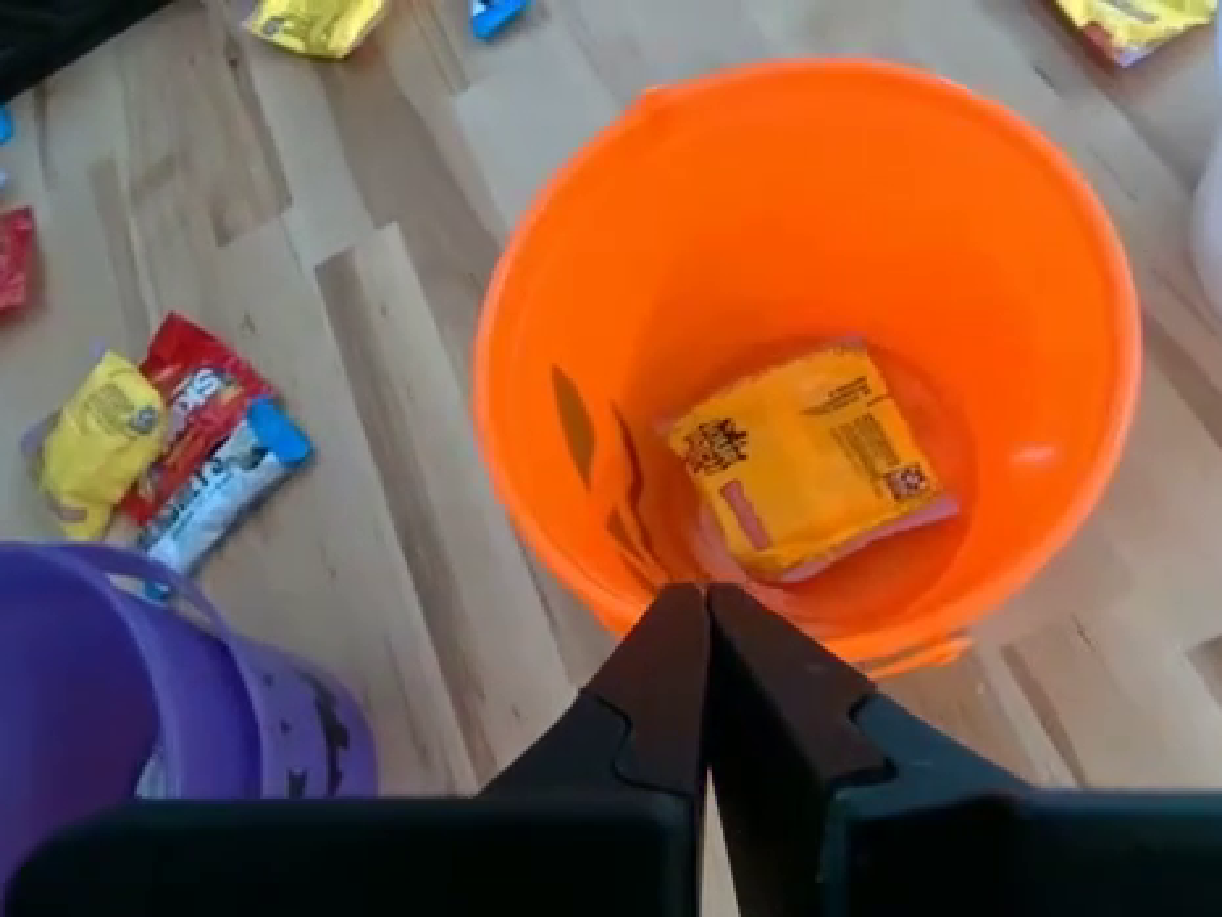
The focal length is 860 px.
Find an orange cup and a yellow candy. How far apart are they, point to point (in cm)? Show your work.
Orange cup: at (829, 342), depth ≈ 30.0 cm
Yellow candy: at (808, 461), depth ≈ 28.2 cm
Offset across the image ≈ 4.3 cm
Depth offset = 30.0 − 28.2 = 1.8 cm
Total distance = √(offset across the image² + depth offset²) = √(4.3² + 1.8²) = 4.7 cm
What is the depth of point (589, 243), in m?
0.234
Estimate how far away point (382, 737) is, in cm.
30.9
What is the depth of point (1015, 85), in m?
0.320
